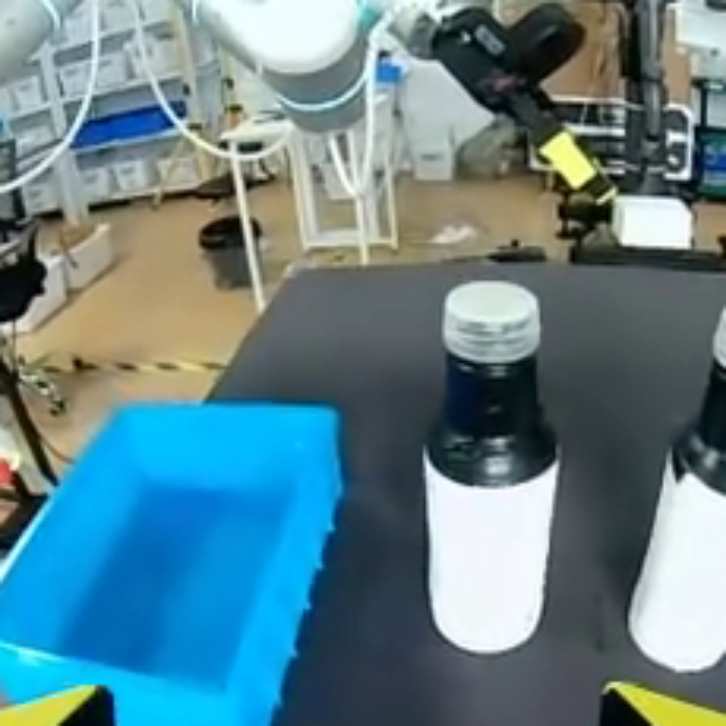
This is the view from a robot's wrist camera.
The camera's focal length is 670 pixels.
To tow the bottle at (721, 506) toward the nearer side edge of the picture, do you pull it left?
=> No
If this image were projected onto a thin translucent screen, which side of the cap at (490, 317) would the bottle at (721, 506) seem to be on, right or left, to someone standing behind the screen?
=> Left
